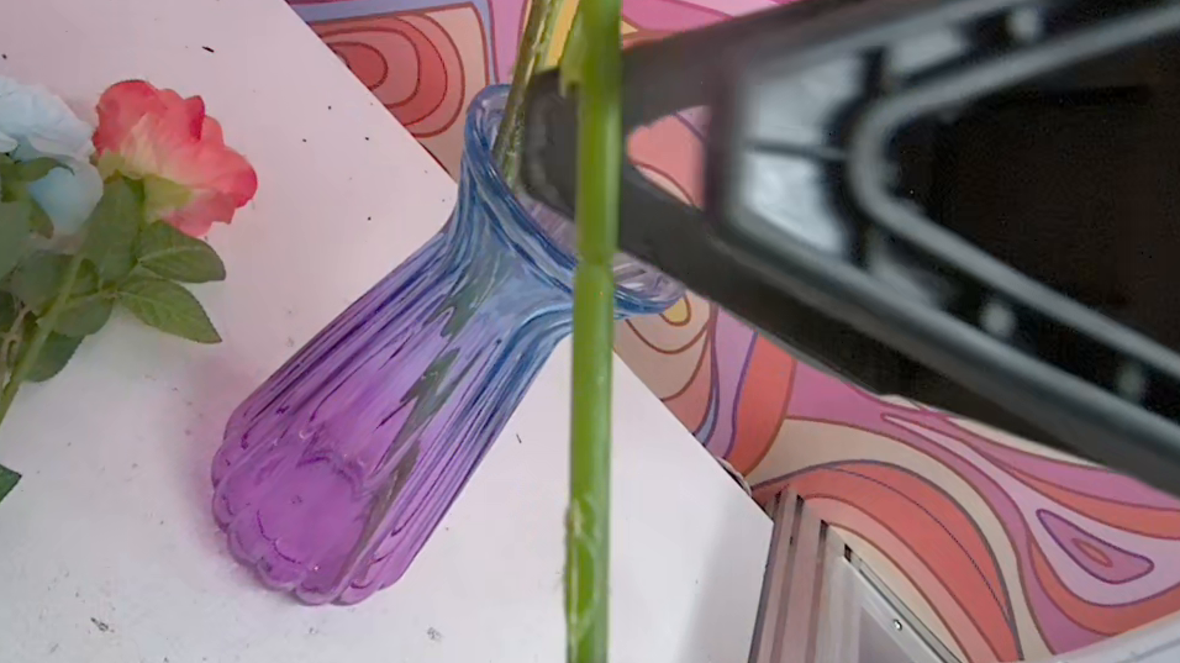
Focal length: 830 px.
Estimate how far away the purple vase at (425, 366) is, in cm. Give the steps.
True size ~ 7.7 cm
Edge pixels: (348, 307), (503, 426)
Size in the image = sqrt((503 - 348)**2 + (426 - 307)**2) = 195 px
Depth = focal length * true size / size in the image = 830 * 7.7 / 195 = 32.8 cm
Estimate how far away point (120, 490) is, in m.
0.353
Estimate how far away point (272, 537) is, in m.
0.350
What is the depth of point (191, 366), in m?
0.414
